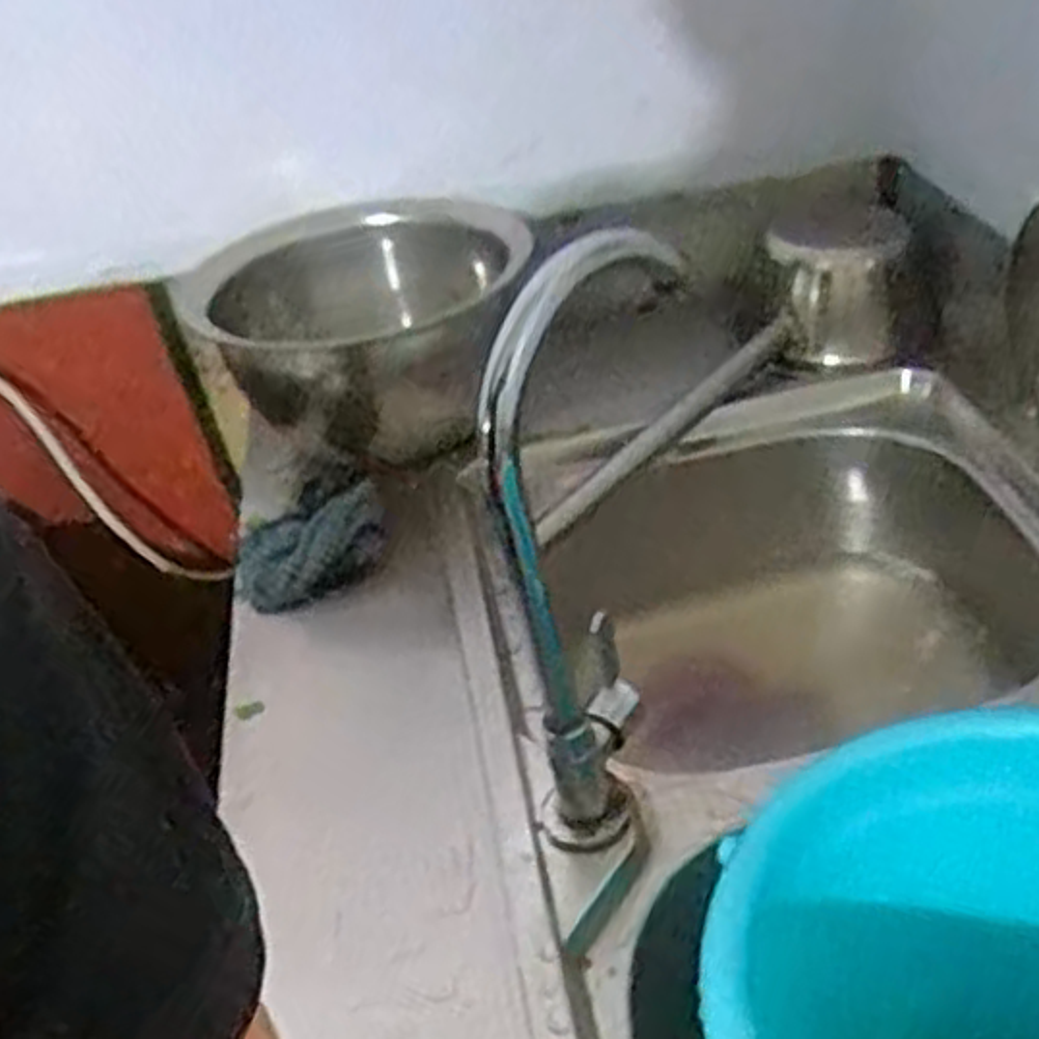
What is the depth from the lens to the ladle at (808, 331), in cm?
98.1
